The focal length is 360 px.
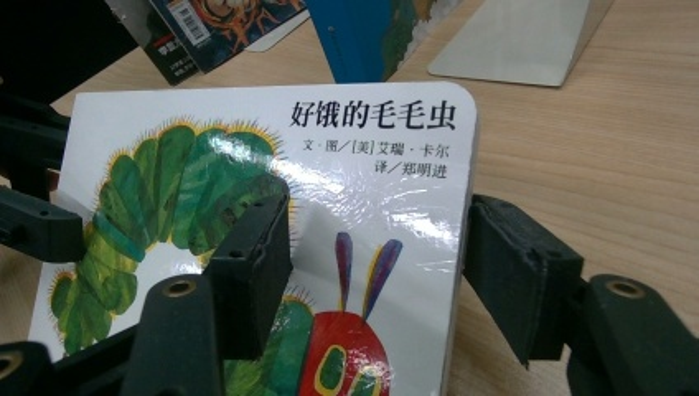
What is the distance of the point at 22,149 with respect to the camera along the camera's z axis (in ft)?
0.596

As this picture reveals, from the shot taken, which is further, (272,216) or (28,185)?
(28,185)

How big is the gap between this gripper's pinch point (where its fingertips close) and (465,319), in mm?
52

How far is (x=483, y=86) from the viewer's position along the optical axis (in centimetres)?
21.2

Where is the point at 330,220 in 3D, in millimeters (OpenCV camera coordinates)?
(-5, 6, 92)

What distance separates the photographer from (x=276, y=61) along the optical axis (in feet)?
1.077

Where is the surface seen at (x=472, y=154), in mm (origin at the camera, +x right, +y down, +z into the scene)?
(28, -10, 83)

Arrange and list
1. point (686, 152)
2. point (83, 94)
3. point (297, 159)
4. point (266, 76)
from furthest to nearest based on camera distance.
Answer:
point (266, 76) > point (83, 94) > point (686, 152) > point (297, 159)

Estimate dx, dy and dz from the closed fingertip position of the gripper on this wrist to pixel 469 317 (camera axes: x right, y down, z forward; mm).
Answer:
(34, 37, 16)

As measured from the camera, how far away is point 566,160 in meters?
0.160

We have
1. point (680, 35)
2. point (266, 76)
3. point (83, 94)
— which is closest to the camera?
point (83, 94)

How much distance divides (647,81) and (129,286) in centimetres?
24.6

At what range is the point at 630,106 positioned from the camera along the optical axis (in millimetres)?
169

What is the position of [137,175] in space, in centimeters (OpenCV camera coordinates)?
(-8.2, -0.8, 13.8)

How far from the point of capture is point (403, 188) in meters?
0.086

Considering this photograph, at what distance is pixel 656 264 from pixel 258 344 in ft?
0.436

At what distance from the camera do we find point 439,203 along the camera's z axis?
0.271 ft

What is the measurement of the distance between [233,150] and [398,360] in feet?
0.253

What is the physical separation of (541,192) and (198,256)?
137 millimetres

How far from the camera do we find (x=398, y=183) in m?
0.087

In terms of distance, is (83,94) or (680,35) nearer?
(83,94)

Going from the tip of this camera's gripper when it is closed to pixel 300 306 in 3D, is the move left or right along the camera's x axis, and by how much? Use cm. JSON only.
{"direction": "left", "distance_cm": 2.1}

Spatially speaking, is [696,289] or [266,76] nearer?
[696,289]

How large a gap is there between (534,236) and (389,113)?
0.045 meters

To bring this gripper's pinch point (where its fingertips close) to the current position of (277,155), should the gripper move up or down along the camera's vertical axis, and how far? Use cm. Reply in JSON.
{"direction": "up", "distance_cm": 1.8}

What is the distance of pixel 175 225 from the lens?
0.117 metres
